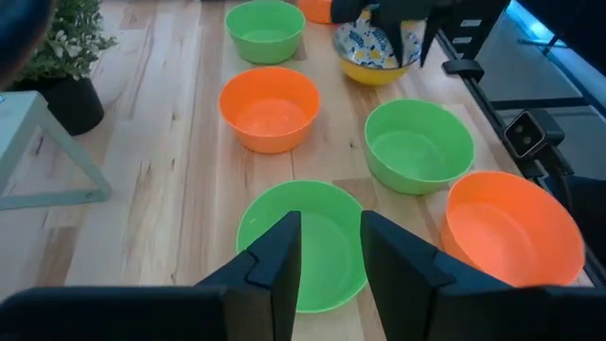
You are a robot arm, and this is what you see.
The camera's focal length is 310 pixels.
the green mini bowl at (419,141) grip opening = 0.116 metres
the green mini bowl at (419,141) distance from viewpoint = 0.388 metres
